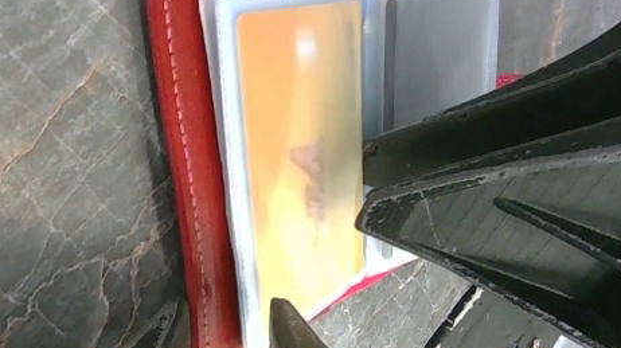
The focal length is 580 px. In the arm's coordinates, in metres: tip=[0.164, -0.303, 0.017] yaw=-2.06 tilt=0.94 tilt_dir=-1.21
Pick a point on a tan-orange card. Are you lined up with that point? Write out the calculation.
Tan-orange card: at (299, 43)
Spot straight below the gripper: (209, 307)
Error right in the image ≈ 0.024 m
Error up in the image ≈ 0.067 m
Image right, in the arm's axes = (cos(yaw), sin(yaw)) = (cos(-2.06), sin(-2.06)) = (-0.470, -0.883)
Image up, in the arm's axes = (-sin(yaw), cos(yaw)) = (0.883, -0.470)
Move = error right × image right + error up × image up = 0.024 × (-0.470, -0.883) + 0.067 × (0.883, -0.470) = (0.048, -0.053) m
Goal = tip + move = (0.164, -0.303) + (0.048, -0.053) = (0.212, -0.356) m
Distance to move = √(0.048² + (-0.053)²) = 0.072 m
Lined up (within 0.02 m)? 0.072 ≥ 0.02, so no
